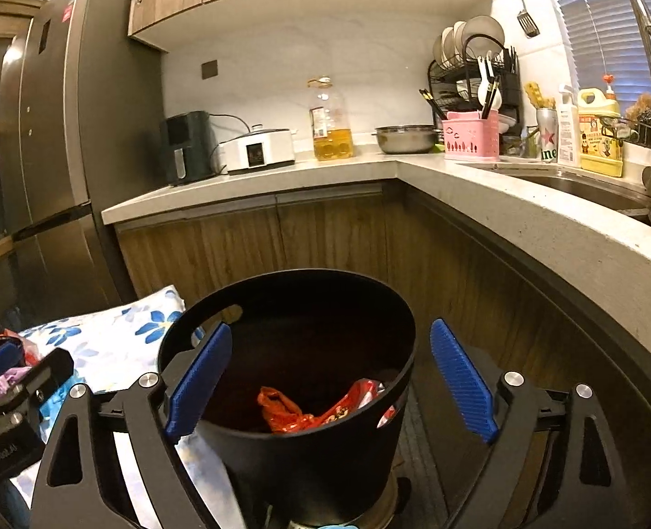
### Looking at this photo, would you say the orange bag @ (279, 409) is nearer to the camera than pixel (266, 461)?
No

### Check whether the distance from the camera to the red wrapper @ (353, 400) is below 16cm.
No

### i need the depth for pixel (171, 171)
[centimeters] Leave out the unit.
97

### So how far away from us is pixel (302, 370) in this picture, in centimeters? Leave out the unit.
37

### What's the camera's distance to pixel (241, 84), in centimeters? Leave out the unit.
108

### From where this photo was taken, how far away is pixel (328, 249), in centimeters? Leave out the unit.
81

